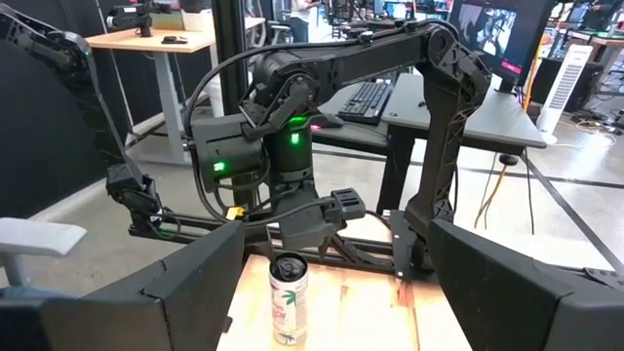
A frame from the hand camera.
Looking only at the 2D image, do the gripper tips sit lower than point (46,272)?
No.
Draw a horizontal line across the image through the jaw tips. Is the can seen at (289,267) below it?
Yes.
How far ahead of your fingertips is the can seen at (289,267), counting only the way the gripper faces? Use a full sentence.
The gripper's remaining advance to be level with the can seen at (289,267) is 28.1 centimeters.
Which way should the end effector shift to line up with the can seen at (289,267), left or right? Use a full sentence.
Aligning the TCP with the can seen at (289,267) requires a shift to the left.
